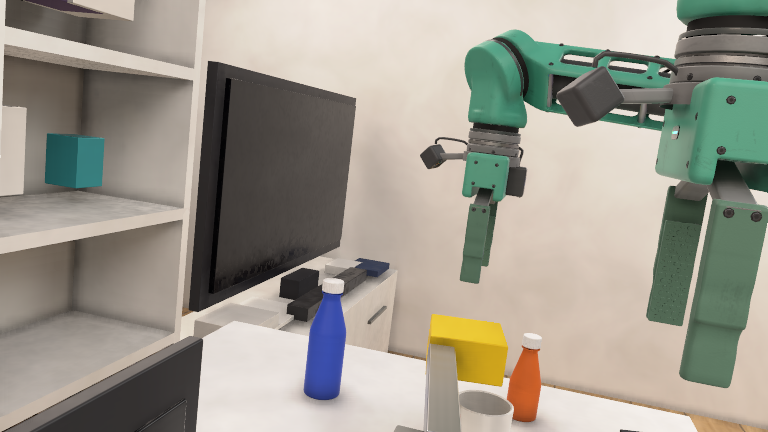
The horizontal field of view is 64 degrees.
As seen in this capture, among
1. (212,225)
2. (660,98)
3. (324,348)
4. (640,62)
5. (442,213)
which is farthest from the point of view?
(442,213)

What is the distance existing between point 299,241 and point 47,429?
2294mm

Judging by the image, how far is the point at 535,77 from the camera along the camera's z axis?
2.354 feet

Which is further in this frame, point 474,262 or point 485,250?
point 485,250

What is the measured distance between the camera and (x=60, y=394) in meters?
1.32

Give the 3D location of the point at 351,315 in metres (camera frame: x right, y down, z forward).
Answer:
(-0.129, 0.395, 2.460)

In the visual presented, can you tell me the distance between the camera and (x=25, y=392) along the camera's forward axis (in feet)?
4.20

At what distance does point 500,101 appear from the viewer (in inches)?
28.58

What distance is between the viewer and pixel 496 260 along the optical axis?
309.6 cm

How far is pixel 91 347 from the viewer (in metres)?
1.55

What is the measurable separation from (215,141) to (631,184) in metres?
1.96

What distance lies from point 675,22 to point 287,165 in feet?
6.09

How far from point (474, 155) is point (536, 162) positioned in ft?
7.78

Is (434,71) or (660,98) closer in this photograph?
(660,98)

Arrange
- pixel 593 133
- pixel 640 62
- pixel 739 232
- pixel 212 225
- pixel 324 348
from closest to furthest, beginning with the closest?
pixel 739 232
pixel 640 62
pixel 324 348
pixel 212 225
pixel 593 133

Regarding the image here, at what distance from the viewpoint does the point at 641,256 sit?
9.574ft

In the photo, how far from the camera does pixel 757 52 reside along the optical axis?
0.32 m

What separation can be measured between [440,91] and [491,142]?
94.82 inches

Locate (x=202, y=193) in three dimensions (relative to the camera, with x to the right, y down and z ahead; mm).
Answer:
(-546, -68, 1863)

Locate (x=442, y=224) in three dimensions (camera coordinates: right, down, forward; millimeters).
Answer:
(297, 43, 3148)

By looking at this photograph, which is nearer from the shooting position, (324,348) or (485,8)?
(324,348)

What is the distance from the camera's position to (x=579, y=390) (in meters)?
3.06

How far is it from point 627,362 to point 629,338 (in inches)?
4.70
